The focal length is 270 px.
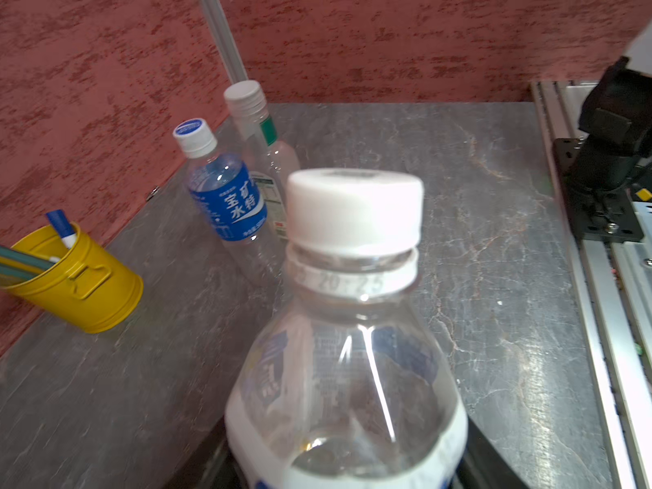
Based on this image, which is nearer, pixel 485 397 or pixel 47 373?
pixel 485 397

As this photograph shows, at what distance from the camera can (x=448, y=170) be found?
0.461 m

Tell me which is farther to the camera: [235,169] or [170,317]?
[170,317]

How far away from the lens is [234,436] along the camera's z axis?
6.6 cm

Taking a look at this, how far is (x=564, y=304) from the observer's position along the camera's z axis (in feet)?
0.968

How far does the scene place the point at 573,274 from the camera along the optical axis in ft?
1.028

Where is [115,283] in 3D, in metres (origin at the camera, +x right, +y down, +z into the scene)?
(-0.280, 0.049, 0.386)

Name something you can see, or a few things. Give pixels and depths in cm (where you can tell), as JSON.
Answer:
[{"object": "blue-and-white cap", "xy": [194, 135], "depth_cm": 24.9}, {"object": "green neck band", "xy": [269, 129]}, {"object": "white-labelled bottle", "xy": [349, 373]}, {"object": "plain white cap", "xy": [245, 98], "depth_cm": 28.7}, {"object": "blue-labelled bottle", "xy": [226, 194], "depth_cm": 27.8}]

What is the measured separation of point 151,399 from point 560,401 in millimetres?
430

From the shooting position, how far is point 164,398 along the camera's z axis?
32.7cm

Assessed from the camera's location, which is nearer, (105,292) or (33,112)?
(105,292)

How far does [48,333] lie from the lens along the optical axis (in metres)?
0.421

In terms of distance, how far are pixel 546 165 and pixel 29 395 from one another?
787 mm

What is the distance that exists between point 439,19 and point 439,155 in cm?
29.2

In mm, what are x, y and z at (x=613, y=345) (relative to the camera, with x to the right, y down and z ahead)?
(293, 97, 262)

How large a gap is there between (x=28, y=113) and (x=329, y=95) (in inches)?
23.14

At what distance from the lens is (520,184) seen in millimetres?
412

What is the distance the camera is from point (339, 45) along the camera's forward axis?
654 mm
